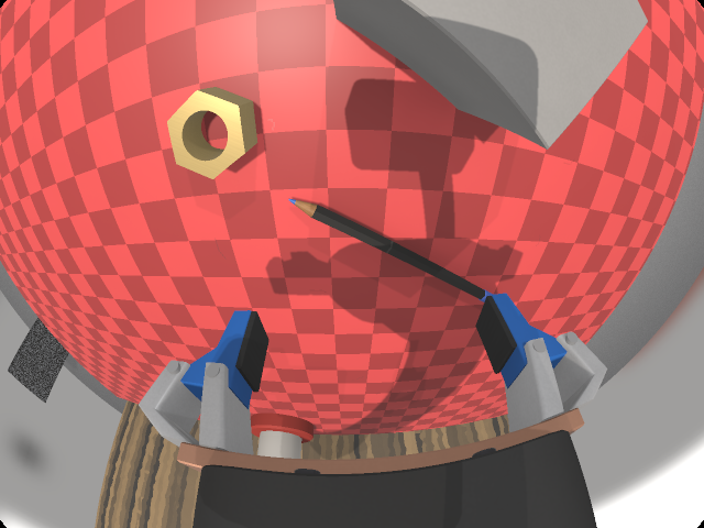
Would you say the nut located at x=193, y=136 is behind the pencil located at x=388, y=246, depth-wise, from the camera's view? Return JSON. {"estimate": false}
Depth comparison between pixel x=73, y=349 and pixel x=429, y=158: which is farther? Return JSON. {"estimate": "pixel x=73, y=349"}
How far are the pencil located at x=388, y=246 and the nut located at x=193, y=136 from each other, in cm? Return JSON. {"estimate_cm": 10.4}
